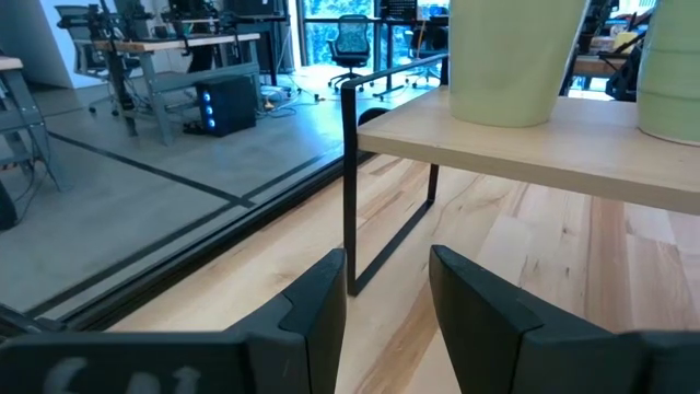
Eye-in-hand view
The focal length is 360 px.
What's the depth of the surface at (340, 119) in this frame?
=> about 373.2 cm
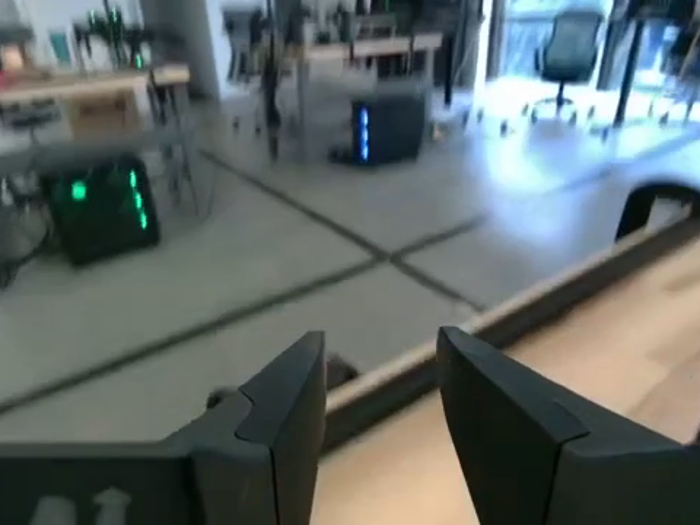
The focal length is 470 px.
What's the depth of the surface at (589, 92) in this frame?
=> about 459.1 cm
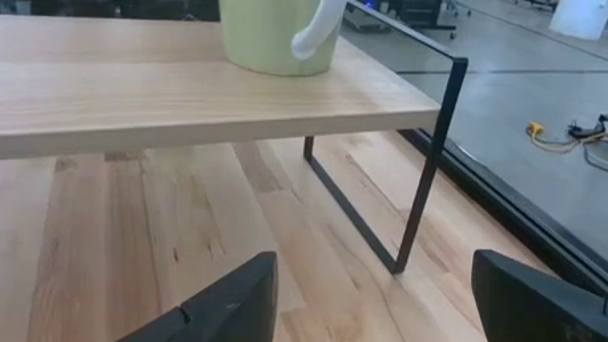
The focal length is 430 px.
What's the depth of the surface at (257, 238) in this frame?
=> about 37.0 cm
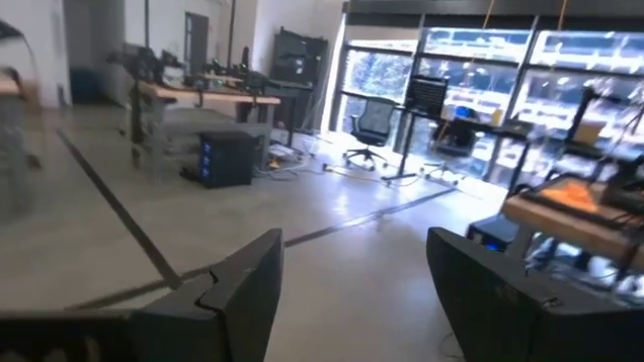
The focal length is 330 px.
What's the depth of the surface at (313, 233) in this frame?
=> about 251.0 cm
